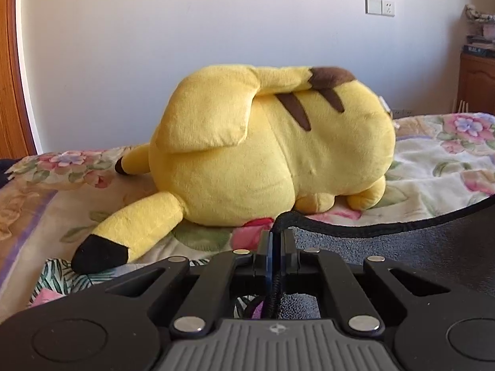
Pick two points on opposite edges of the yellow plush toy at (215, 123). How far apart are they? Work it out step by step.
Real size: about 22.0 cm
Endpoints: (203, 68), (239, 225)
Size in the image = sqrt((239 - 203)^2 + (225 - 68)^2) = 161 px
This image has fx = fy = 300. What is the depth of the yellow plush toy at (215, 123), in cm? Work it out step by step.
Depth = focal length * real size / size in the image = 300 * 22.0 / 161 = 41.0 cm
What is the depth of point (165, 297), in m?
0.07
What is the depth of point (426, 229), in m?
0.21
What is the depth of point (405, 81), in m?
1.47
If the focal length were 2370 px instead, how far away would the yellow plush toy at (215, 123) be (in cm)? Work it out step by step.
Depth = focal length * real size / size in the image = 2370 * 22.0 / 161 = 323.9 cm
